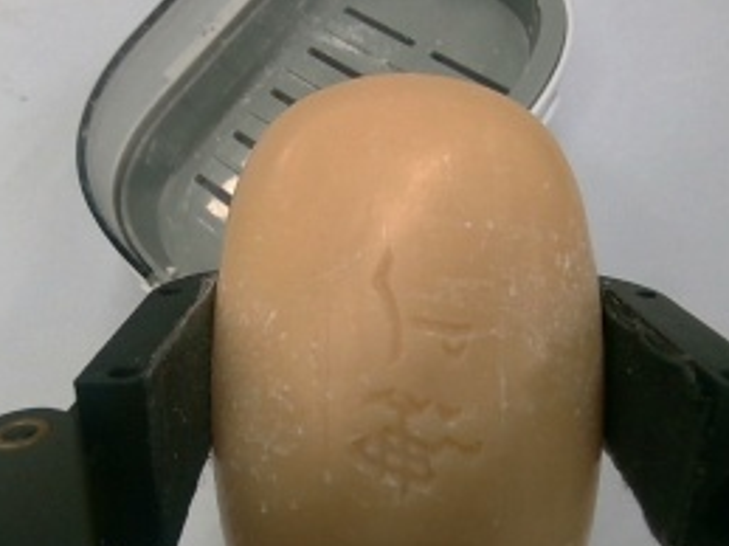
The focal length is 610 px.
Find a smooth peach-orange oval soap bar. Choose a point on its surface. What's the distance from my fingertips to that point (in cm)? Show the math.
Where the fingertips would meet: pixel (390, 305), depth ≈ 10.8 cm
Smooth peach-orange oval soap bar: pixel (409, 372), depth ≈ 7.5 cm
Forward = object depth − fingertip depth = 7.5 − 10.8 = -3.3 cm
Right of the fingertips ≈ 0.1 cm
Down from the fingertips ≈ 1.0 cm
Total distance = √(forward² + right² + down²) = √((-3.3)² + 0.1² + 1.0²) = 3.4 cm
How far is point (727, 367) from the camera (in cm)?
7.4
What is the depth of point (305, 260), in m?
0.079
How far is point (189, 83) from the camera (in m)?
0.168
